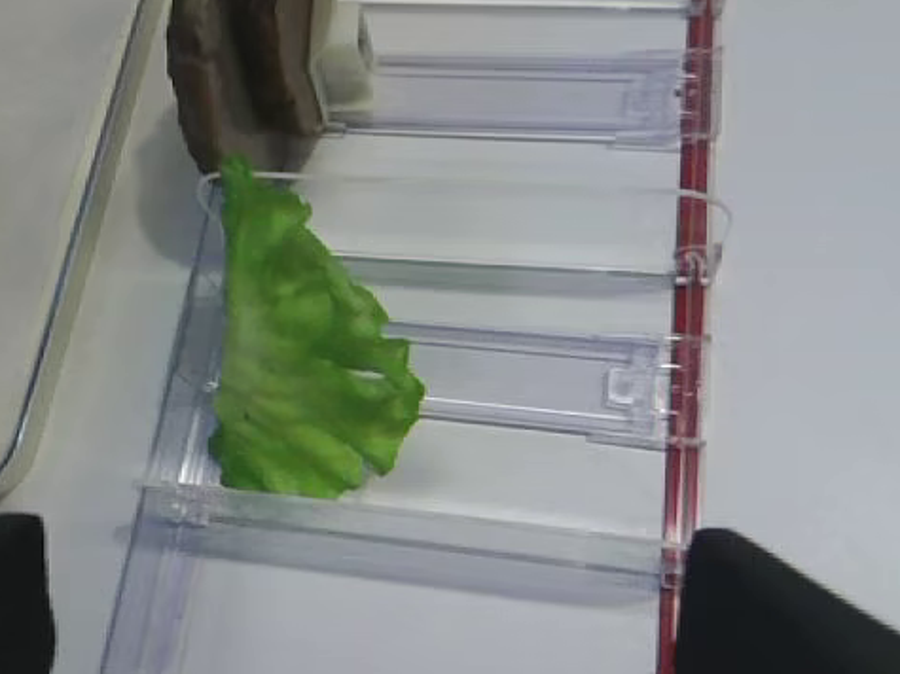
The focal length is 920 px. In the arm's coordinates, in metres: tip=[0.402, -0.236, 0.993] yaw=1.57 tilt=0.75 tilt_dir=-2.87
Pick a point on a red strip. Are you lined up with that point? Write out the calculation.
Red strip: pixel (690, 330)
Where the gripper would land, going straight down: (515, 647)
Offset right in the image ~ 0.065 m
Offset up in the image ~ 0.105 m
Image right, in the arm's axes = (cos(yaw), sin(yaw)) = (cos(1.57), sin(1.57)) = (0.001, 1.000)
Image up, in the arm's axes = (-sin(yaw), cos(yaw)) = (-1.000, 0.001)
Move = offset right * image right + offset up * image up = 0.065 * (0.001, 1.000) + 0.105 * (-1.000, 0.001) = (-0.105, 0.065) m
Target = tip + move = (0.402, -0.236) + (-0.105, 0.065) = (0.297, -0.171) m
Length of the move = sqrt((-0.105)**2 + 0.065**2) = 0.123 m
Lined up (within 0.02 m)? 0.123 >= 0.02, so no
